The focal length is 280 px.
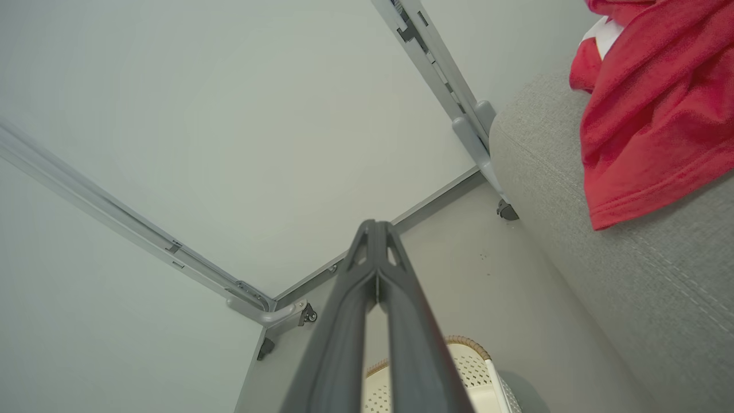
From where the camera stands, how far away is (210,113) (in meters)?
0.746

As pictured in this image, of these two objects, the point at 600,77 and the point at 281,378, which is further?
the point at 281,378

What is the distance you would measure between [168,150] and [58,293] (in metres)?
0.436

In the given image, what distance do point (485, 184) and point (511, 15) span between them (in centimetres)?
43.3

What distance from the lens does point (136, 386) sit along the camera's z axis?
658mm

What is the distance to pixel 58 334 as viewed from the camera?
596 millimetres

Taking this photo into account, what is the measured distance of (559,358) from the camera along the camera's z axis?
45.2cm

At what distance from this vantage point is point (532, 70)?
26.72 inches

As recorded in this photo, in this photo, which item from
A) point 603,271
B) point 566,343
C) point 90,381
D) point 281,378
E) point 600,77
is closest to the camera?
point 600,77

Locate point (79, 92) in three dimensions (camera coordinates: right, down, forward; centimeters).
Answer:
(-75.8, -30.1, 70.8)

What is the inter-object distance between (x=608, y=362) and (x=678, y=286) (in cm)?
33.8

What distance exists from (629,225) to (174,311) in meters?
1.022

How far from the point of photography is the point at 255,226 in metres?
0.945

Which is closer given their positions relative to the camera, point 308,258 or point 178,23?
point 178,23

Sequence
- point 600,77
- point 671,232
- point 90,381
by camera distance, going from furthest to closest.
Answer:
point 90,381
point 600,77
point 671,232

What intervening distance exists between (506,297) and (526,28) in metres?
0.610

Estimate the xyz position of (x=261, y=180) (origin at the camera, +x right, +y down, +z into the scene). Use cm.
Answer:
(-31.6, -7.4, 85.4)

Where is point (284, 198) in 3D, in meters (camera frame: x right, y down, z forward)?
(-0.257, -0.021, 0.888)

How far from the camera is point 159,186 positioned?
2.829ft

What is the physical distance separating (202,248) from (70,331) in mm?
419

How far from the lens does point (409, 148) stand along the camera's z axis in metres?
0.798

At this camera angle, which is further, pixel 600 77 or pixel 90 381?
pixel 90 381

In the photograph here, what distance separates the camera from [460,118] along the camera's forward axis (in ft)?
2.435
